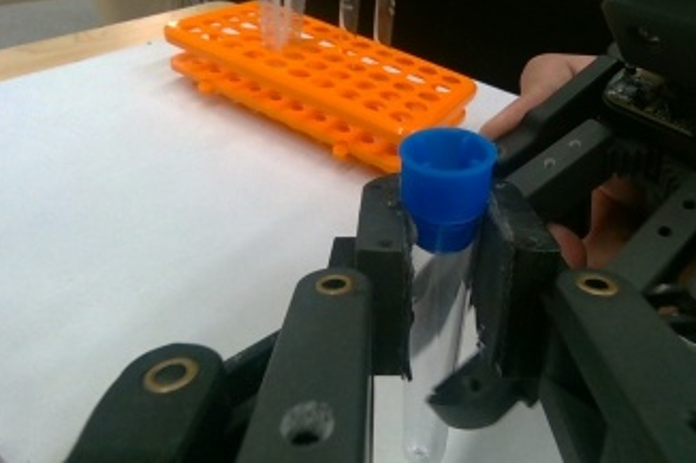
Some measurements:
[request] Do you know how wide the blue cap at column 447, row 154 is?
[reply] About 1.7cm.
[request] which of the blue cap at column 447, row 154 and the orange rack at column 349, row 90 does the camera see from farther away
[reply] The orange rack.
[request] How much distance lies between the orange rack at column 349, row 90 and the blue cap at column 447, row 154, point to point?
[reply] About 25.9cm.
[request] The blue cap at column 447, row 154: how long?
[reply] About 2.5cm.
